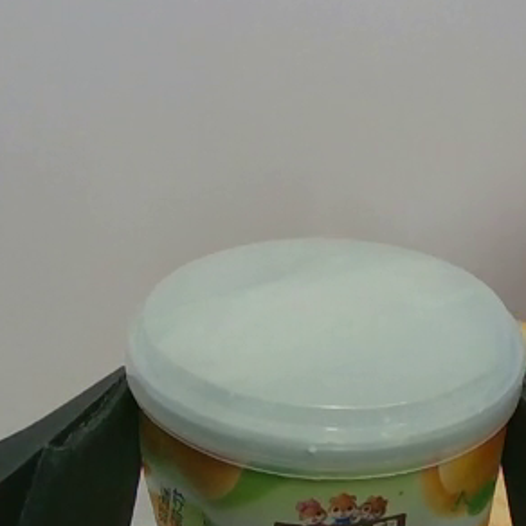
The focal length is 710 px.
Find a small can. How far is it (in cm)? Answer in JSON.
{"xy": [326, 384], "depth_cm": 11.0}
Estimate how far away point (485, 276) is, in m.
0.468
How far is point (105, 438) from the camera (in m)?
0.116
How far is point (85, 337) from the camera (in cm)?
48.1
